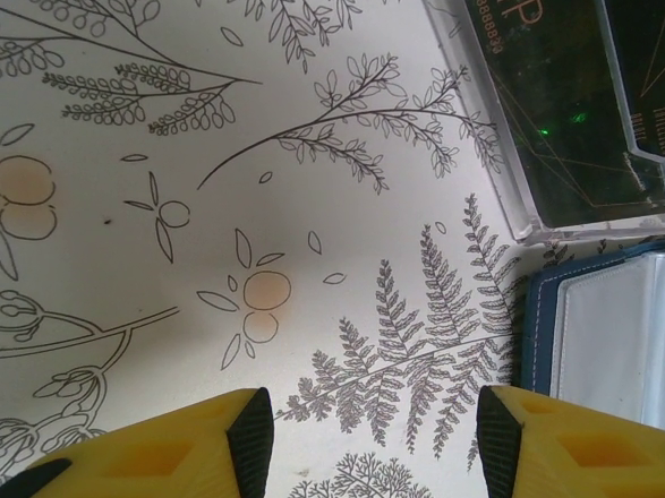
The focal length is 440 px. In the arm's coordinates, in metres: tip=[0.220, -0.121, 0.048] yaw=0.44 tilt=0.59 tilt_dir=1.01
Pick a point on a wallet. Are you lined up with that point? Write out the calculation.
Wallet: pixel (625, 324)
Spot straight below the gripper: (309, 349)
Gap right in the image ~ 0.135 m
Gap up in the image ~ -0.014 m, ignoring height (the point only appears above the landing spot because of the viewpoint)
Image right, in the arm's axes = (cos(yaw), sin(yaw)) = (cos(0.44), sin(0.44)) = (0.905, 0.426)
Image up, in the arm's axes = (-sin(yaw), cos(yaw)) = (-0.426, 0.905)
Move = gap right * image right + gap up * image up = 0.135 * (0.905, 0.426) + (-0.014) * (-0.426, 0.905) = (0.128, 0.045) m
New position = tip + move = (0.220, -0.121) + (0.128, 0.045) = (0.348, -0.076) m
Distance to move = sqrt(0.128**2 + 0.045**2) = 0.136 m
Lined up (within 0.02 m)? 0.136 >= 0.02, so no
